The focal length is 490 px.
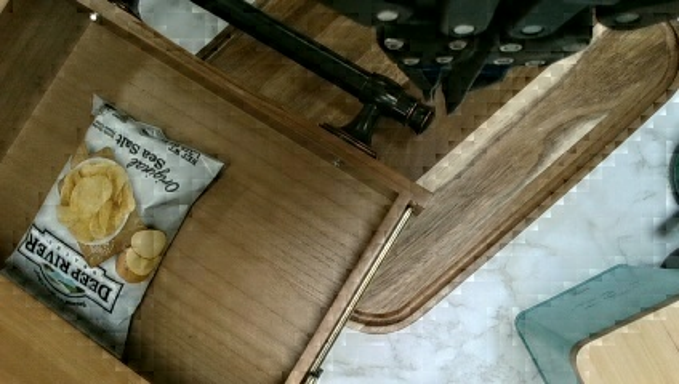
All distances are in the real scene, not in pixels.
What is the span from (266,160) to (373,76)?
0.399 feet

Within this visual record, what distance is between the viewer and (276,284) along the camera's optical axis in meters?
0.420

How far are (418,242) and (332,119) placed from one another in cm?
13.5

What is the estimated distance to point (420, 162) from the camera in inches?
17.27

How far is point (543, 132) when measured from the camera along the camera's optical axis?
43.3 cm

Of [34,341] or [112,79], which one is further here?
[112,79]

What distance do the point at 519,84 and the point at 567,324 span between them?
0.695 feet

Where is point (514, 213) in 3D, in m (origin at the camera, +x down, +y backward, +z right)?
(0.023, -0.427, 0.145)

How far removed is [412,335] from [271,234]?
15.2 centimetres

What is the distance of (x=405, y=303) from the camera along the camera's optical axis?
42.5 centimetres

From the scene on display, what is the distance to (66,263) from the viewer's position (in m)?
0.405

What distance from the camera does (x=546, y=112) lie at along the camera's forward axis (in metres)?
0.435

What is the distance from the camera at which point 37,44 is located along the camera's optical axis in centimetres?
41.7

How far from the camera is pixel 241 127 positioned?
433mm

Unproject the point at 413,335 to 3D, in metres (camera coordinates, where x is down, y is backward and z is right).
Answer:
(0.131, -0.435, 0.059)

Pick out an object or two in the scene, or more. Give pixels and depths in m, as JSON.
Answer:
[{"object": "handle bar", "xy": [321, 61], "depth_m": 0.384}, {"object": "chip bag", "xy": [103, 223], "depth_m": 0.400}, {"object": "drawer floor", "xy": [265, 240], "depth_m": 0.425}]
